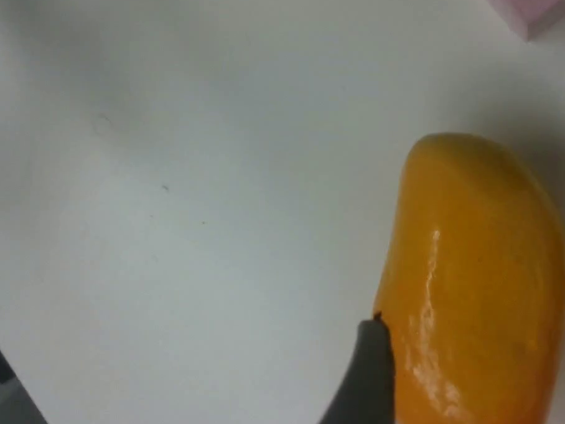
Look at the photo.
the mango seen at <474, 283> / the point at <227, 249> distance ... 14.4 cm
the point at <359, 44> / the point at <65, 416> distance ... 25.7 cm
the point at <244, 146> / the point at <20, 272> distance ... 15.5 cm
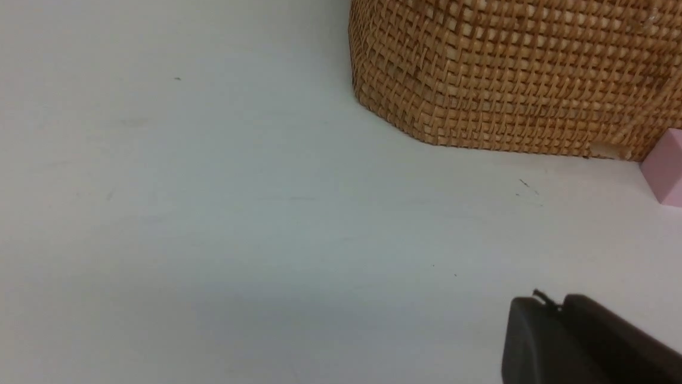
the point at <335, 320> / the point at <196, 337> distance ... 5.9 cm
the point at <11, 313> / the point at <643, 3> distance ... 32.7 cm
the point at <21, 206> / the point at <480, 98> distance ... 24.3 cm
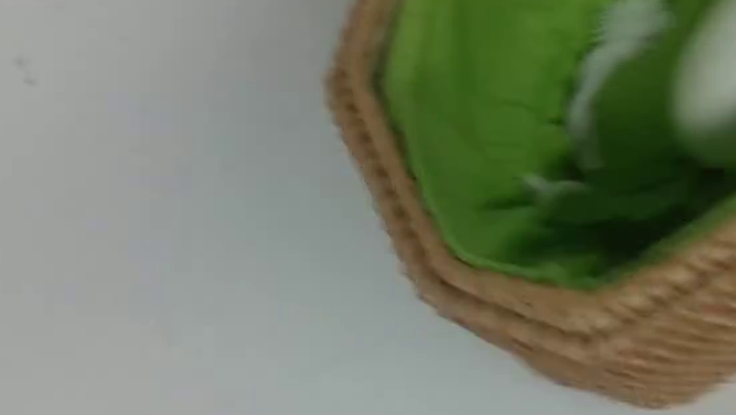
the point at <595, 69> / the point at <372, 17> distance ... 11.0 cm
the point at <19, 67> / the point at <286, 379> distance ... 21.2 cm
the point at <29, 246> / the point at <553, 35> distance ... 26.7 cm
